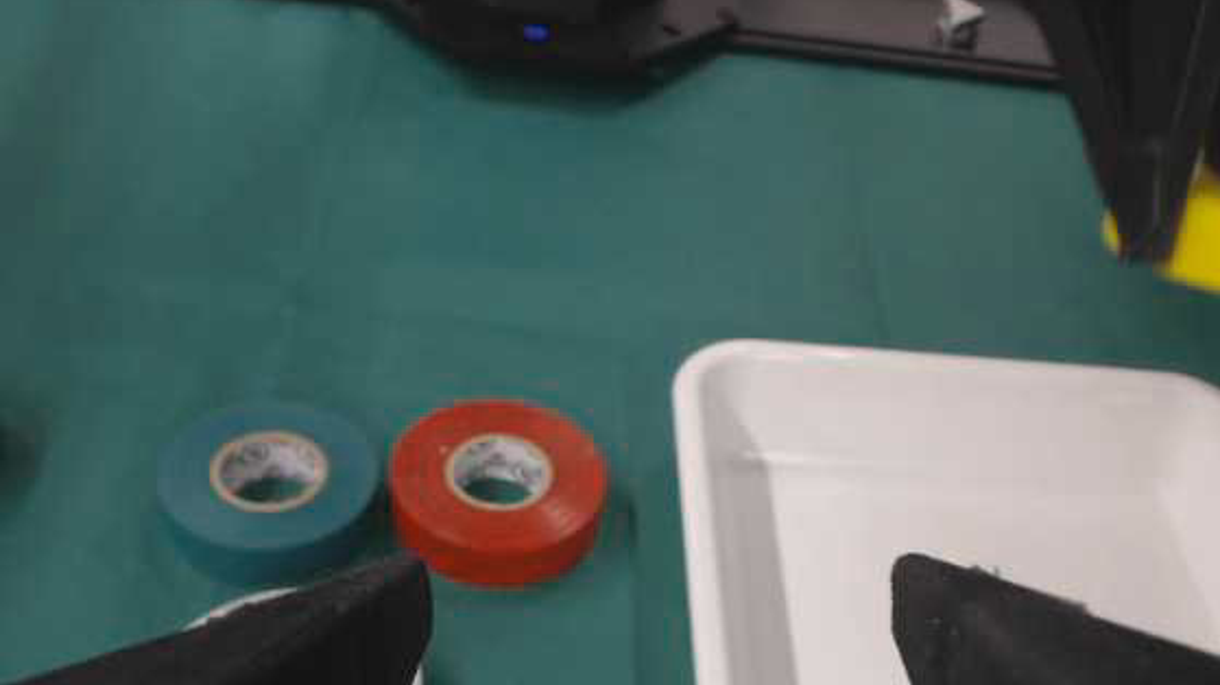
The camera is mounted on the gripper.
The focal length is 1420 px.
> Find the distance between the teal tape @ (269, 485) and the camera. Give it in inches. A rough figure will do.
Roughly 19 in.
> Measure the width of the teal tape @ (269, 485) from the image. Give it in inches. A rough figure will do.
Roughly 3 in.
